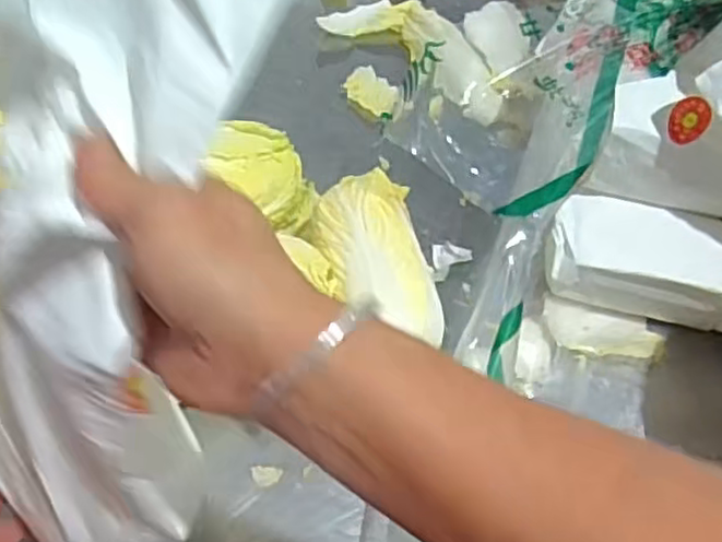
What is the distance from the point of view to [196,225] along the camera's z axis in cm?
22.7

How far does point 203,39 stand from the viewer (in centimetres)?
23.9

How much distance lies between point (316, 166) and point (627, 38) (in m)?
0.305

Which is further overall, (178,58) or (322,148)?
(322,148)

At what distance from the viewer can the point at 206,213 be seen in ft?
0.754

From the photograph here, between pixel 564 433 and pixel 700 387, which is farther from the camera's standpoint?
pixel 700 387

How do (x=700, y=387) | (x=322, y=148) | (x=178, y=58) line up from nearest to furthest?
(x=178, y=58), (x=700, y=387), (x=322, y=148)

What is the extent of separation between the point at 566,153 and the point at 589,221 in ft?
0.250

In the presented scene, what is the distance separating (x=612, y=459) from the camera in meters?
0.207

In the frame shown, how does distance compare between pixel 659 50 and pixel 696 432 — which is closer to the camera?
pixel 659 50

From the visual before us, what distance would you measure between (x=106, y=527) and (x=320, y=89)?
0.538 metres

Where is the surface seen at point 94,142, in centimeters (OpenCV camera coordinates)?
(-9.2, -4.4, 25.7)

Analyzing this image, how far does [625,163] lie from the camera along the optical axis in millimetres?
581

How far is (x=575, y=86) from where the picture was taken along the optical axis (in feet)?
1.902

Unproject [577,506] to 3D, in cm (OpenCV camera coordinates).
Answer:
(5.9, 6.5, 20.5)

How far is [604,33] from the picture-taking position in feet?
1.989

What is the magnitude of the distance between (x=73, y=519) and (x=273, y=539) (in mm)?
191

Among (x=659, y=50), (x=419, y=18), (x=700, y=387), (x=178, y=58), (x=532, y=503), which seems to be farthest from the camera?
(x=419, y=18)

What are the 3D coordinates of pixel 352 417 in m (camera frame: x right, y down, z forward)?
(-0.003, 0.043, 0.219)

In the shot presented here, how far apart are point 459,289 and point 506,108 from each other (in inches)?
9.05

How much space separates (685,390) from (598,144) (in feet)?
0.848

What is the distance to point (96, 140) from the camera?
0.844 feet

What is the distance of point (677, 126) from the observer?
56.8 cm
